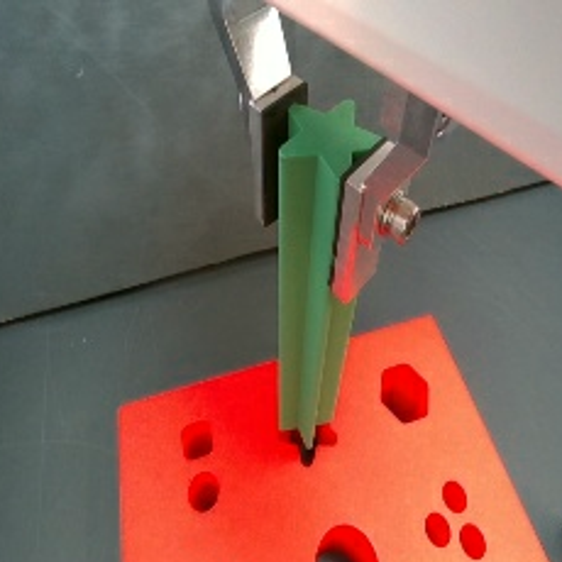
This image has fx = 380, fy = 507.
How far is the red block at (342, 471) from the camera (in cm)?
23.3
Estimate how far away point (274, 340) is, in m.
0.334
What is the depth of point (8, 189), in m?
0.307
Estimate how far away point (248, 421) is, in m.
0.245
